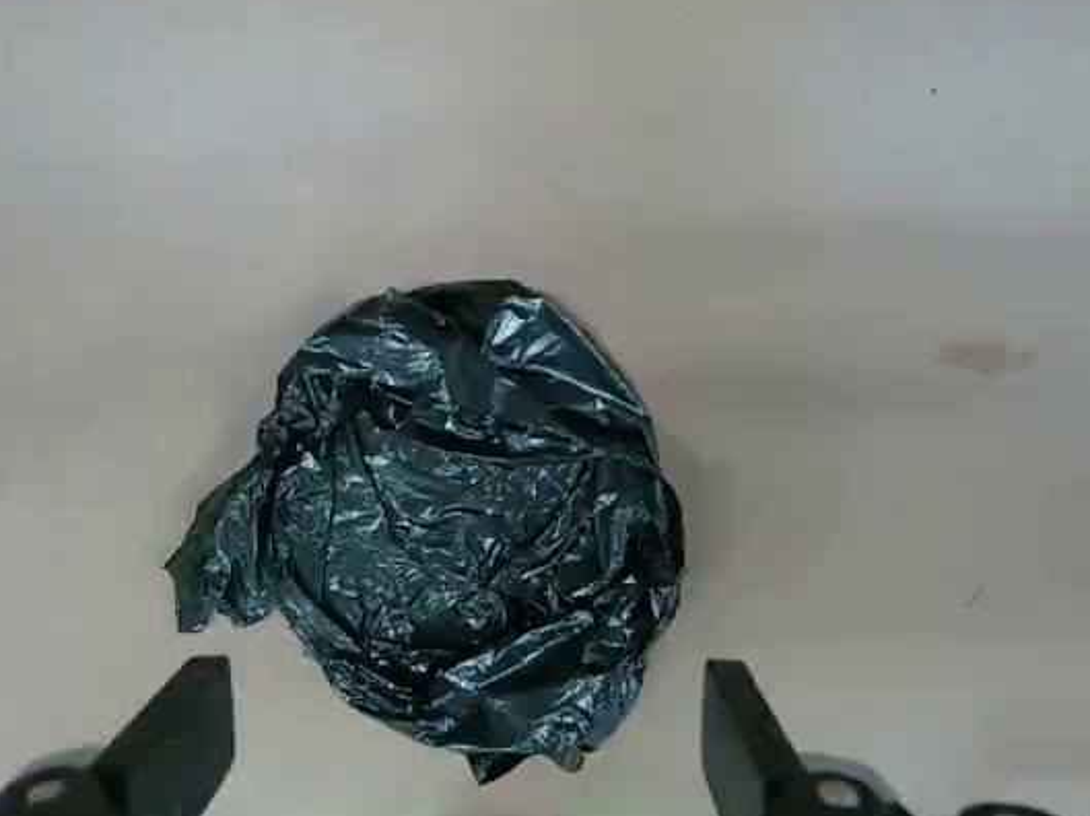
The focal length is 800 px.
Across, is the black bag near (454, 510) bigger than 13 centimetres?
Yes.
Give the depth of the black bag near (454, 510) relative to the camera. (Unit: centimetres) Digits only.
62.1
